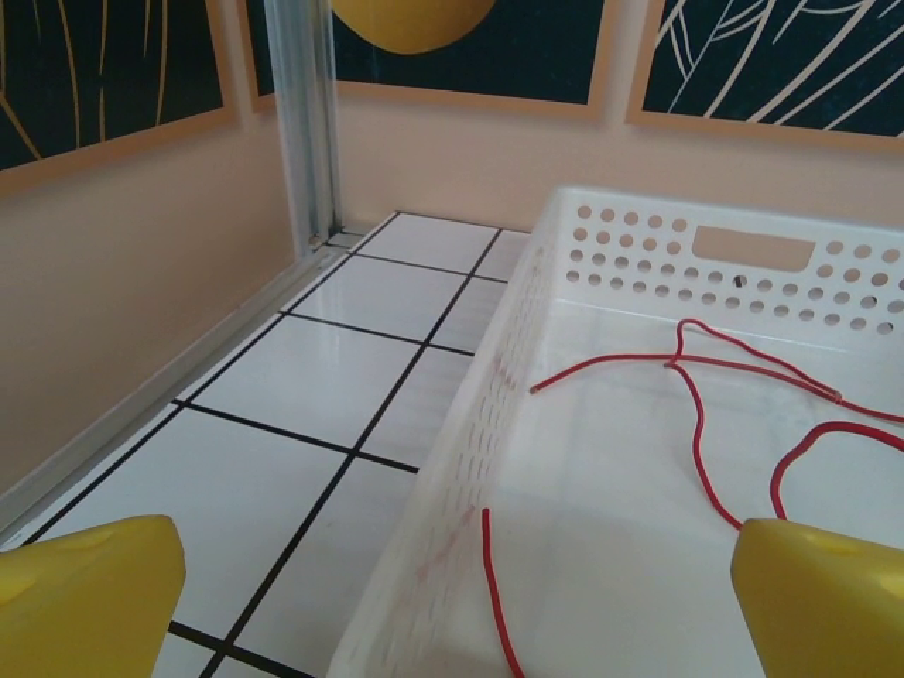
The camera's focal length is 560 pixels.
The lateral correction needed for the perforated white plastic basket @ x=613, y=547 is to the right.
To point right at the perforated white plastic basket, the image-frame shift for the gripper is down.
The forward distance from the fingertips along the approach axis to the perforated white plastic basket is 9.9 centimeters.
